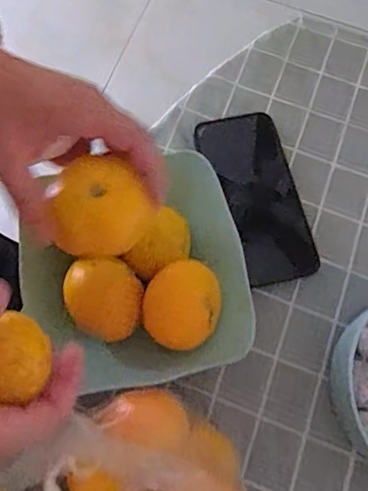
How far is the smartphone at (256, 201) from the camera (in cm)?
49.7
